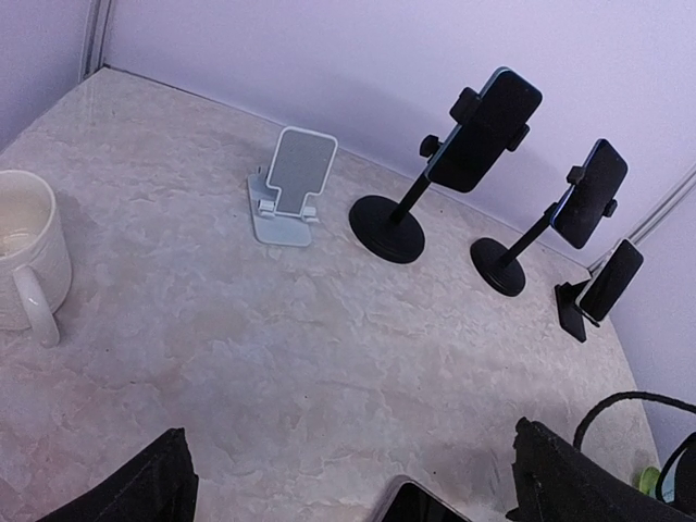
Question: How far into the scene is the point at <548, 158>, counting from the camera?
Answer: 64.6cm

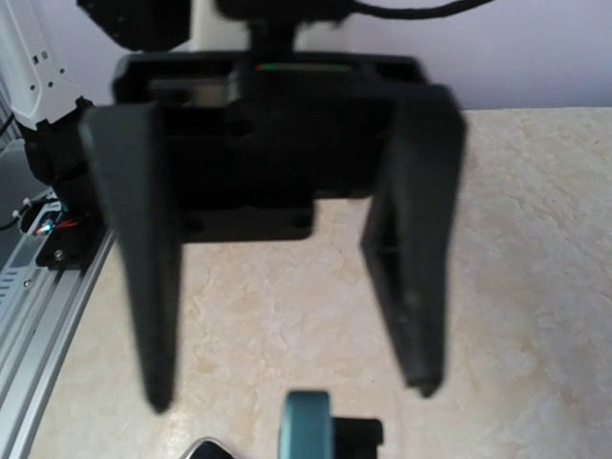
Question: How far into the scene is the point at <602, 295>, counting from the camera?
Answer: 39.8cm

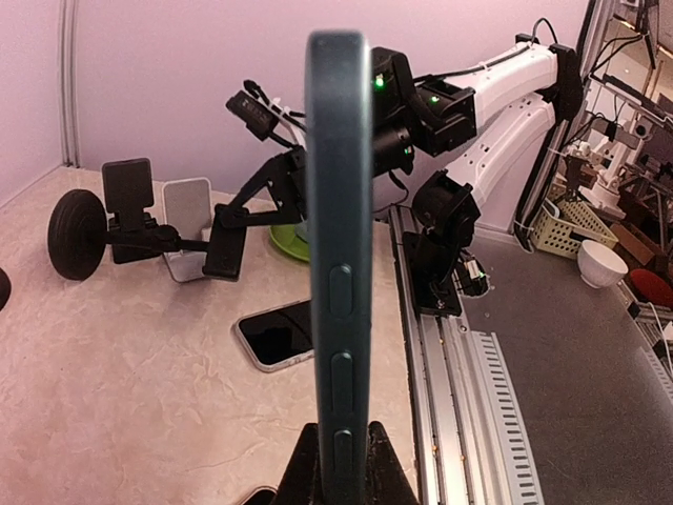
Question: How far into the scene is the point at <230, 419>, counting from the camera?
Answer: 30.9cm

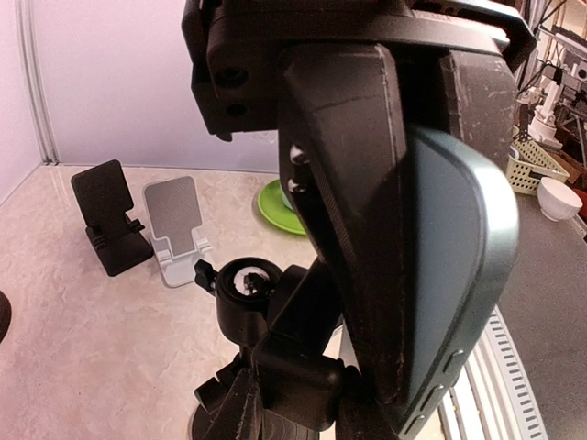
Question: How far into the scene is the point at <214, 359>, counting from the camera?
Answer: 30.3cm

